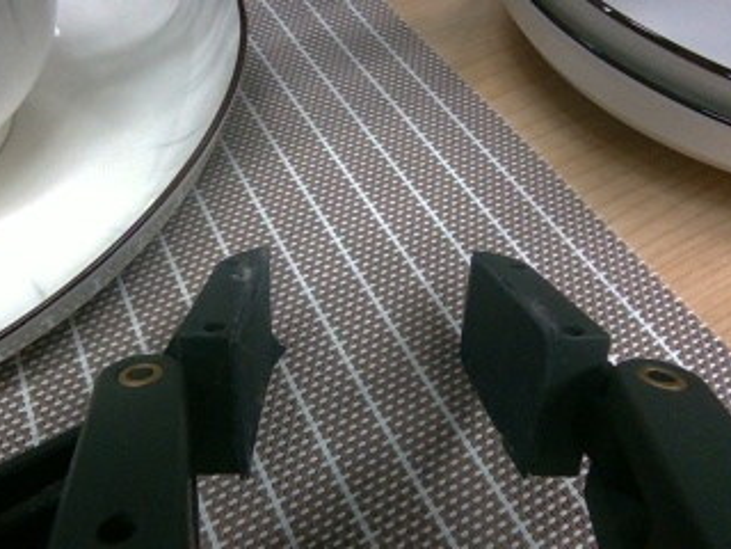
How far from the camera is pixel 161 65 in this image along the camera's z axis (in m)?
0.138

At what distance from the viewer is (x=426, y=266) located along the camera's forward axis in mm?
121

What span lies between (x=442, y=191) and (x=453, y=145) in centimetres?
1.7

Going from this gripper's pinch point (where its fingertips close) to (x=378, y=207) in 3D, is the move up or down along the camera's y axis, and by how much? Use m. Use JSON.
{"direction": "up", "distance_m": 0.025}

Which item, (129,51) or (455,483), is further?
(129,51)

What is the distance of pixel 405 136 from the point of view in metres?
0.143

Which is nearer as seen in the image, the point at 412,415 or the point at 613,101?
the point at 412,415

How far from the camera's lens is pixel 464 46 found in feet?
0.544

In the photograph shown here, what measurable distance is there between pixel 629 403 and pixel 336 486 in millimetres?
59

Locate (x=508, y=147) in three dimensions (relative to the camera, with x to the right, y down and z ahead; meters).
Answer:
(0.040, -0.036, 0.143)

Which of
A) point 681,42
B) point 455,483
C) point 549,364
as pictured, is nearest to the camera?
point 549,364

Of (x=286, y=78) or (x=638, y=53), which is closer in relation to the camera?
(x=638, y=53)

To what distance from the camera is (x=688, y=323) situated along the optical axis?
118 mm

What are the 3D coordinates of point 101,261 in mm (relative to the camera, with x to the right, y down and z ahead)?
(-46, -2, 82)

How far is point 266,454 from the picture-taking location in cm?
9.7

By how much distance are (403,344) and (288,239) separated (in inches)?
1.51

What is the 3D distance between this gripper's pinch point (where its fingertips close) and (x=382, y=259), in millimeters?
14

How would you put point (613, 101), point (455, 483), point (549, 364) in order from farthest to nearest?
point (613, 101) > point (455, 483) > point (549, 364)

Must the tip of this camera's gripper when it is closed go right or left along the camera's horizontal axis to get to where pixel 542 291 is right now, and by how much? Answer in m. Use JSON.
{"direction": "right", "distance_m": 0.025}

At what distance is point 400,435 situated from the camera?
100 millimetres

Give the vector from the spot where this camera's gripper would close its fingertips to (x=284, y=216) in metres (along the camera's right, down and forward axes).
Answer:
(-0.021, -0.023, 0.012)

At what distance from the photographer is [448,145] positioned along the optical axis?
142 mm

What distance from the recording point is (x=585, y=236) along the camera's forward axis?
5.07 inches

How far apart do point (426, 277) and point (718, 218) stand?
0.261 feet

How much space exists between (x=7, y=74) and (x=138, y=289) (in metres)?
0.051

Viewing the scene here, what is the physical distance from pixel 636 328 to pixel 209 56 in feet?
0.406

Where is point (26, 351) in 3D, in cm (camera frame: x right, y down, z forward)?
(-7.5, 1.7, 10.3)
